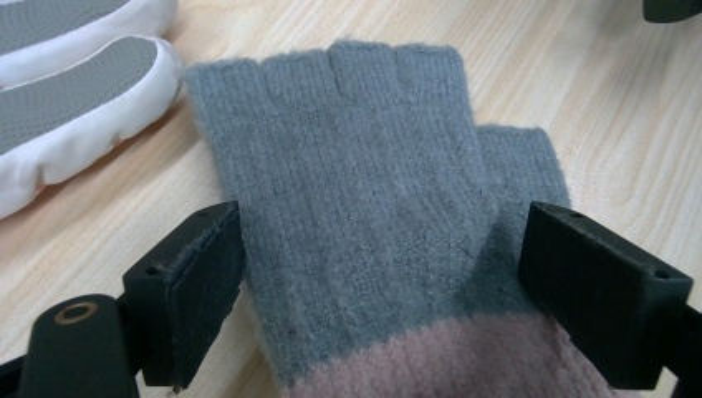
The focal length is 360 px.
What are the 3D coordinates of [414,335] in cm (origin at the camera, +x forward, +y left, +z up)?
(8.6, -1.6, -3.3)

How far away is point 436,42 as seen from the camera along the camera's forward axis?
0.500 feet

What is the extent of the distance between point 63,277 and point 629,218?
7.60 inches

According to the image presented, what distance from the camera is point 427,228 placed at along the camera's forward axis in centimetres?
9.5

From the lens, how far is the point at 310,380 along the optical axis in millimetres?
80

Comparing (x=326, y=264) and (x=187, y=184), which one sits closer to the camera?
(x=326, y=264)

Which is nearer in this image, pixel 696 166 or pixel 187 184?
pixel 187 184

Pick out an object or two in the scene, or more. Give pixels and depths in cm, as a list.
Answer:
- glove (365, 191): 9.8 cm

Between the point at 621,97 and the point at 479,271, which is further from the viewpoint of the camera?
the point at 621,97

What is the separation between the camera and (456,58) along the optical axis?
0.14 m

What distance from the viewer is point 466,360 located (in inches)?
3.36

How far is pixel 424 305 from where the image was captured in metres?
0.09

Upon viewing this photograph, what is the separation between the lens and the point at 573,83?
6.02 inches

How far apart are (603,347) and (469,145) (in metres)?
0.07

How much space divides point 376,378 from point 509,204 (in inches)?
2.37

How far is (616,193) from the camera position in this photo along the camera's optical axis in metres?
0.14

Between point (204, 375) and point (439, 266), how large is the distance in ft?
0.24

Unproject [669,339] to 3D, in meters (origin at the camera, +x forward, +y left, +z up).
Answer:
(0.062, -0.056, -0.024)
